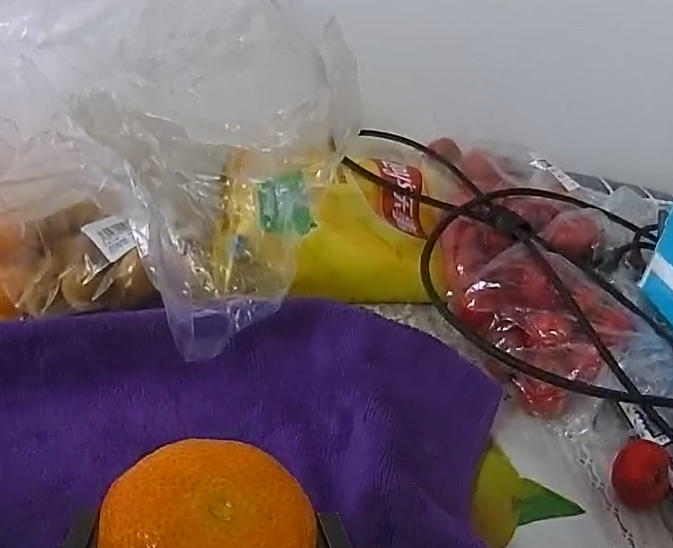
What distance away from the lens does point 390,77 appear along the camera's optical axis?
0.379 metres

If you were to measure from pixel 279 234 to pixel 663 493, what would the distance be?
0.659ft

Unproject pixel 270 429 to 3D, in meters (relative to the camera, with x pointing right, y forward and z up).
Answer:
(-0.025, 0.218, -0.059)

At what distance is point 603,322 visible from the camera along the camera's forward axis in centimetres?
24.4

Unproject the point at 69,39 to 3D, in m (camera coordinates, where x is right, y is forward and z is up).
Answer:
(-0.102, 0.210, 0.101)

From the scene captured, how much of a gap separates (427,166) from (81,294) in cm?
21.5

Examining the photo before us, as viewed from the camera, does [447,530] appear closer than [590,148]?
Yes

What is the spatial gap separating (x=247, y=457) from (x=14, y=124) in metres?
0.191

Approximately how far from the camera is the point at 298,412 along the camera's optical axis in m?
0.220

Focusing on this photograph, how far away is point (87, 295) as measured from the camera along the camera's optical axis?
273 millimetres

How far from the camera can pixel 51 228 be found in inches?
11.44

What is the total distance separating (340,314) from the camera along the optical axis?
232mm

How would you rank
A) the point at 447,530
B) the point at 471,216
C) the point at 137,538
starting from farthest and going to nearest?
the point at 471,216 > the point at 447,530 > the point at 137,538

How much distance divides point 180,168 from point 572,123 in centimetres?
30.6

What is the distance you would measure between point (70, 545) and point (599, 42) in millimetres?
440

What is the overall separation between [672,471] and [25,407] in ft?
0.907

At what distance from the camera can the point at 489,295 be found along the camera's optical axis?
0.842 ft

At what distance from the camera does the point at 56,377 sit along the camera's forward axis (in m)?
0.231

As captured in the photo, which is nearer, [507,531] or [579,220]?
[507,531]

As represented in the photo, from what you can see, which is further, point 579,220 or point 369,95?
point 369,95

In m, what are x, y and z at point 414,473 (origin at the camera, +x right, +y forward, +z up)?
(0.026, 0.172, -0.060)

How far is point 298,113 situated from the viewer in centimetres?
20.3

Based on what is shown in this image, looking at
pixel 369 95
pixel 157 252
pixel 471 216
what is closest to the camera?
pixel 157 252
